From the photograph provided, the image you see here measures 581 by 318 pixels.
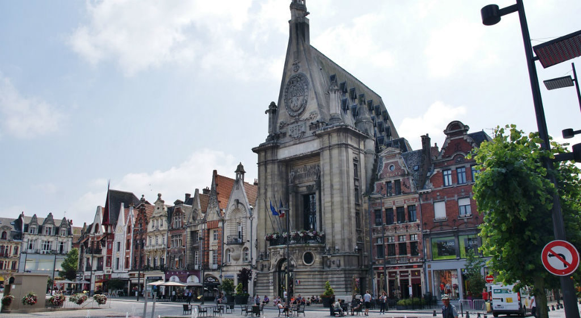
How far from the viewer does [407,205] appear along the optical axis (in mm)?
45344

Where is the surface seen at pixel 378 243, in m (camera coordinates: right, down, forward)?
(8.45, 8.18, 47.00)

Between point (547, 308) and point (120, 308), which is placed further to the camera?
point (120, 308)

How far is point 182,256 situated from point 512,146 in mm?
56952

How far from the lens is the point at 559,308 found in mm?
33188

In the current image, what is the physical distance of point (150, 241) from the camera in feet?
237

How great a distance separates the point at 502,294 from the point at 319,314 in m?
11.5

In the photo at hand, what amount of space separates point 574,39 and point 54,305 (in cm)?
3905

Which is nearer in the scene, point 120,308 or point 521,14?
point 521,14

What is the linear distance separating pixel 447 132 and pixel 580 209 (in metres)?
30.3

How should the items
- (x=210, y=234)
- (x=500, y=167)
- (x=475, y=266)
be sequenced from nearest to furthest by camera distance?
(x=500, y=167), (x=475, y=266), (x=210, y=234)

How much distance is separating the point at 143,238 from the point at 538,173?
68.7 meters

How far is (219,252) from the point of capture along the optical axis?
60031mm

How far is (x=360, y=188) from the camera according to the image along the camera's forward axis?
163ft

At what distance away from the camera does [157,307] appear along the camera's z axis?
4544 centimetres

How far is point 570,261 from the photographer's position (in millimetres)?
8883

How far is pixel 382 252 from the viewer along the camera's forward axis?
46.8 metres

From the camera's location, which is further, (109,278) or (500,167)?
(109,278)

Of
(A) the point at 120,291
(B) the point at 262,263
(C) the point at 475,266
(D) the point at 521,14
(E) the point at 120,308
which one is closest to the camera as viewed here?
(D) the point at 521,14

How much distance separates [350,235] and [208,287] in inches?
893

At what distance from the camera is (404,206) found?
45.6 m

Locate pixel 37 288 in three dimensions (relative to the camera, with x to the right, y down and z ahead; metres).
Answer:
(-18.73, 9.57, 36.12)

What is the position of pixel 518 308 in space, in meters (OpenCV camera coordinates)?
(13.13, 8.58, 28.09)
